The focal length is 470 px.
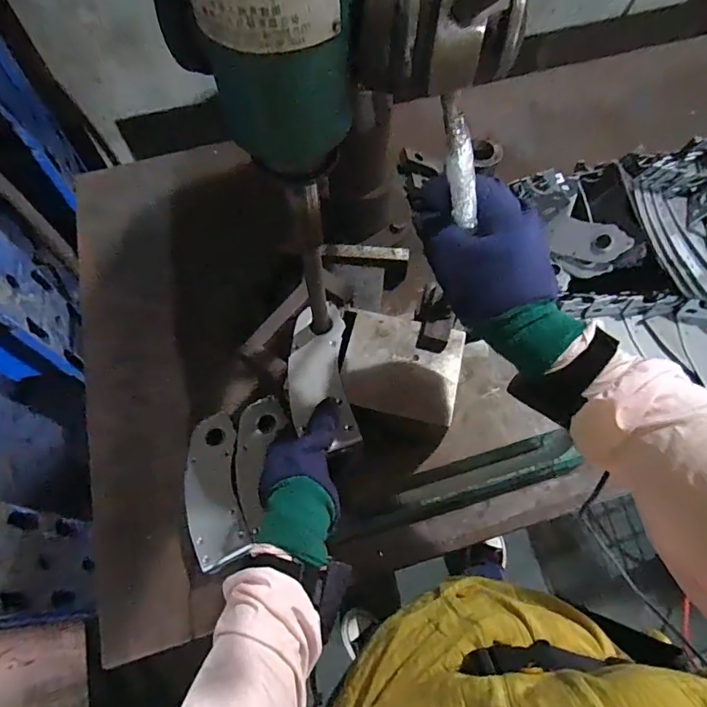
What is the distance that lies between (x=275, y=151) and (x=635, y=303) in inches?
21.58

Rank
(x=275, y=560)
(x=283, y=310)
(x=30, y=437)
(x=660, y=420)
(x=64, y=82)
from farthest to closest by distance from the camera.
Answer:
(x=64, y=82) → (x=30, y=437) → (x=283, y=310) → (x=275, y=560) → (x=660, y=420)

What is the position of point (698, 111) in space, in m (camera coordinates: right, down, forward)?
(0.662, -0.463, 0.909)

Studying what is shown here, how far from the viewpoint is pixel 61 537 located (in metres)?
0.765

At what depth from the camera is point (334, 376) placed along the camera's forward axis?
20.28 inches

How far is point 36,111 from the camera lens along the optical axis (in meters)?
0.972

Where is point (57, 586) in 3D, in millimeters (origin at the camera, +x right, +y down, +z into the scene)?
(-461, 363, 739)

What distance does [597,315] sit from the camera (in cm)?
65.6

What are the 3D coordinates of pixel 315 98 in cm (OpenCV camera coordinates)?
(-2.1, -14.2, 26.5)

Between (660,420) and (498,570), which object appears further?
(498,570)

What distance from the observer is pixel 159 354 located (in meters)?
0.712

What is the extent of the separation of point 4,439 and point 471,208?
36.28 inches

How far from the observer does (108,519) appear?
1.978ft

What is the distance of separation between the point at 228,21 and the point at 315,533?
37.3cm

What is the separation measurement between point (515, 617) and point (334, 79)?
1.231 feet

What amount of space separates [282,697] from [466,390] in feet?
1.209

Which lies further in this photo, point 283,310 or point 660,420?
point 283,310

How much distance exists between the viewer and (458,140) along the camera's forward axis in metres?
0.311

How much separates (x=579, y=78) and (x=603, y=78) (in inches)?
1.96

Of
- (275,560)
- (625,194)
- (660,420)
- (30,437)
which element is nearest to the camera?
(660,420)

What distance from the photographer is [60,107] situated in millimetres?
1148

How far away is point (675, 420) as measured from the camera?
298mm
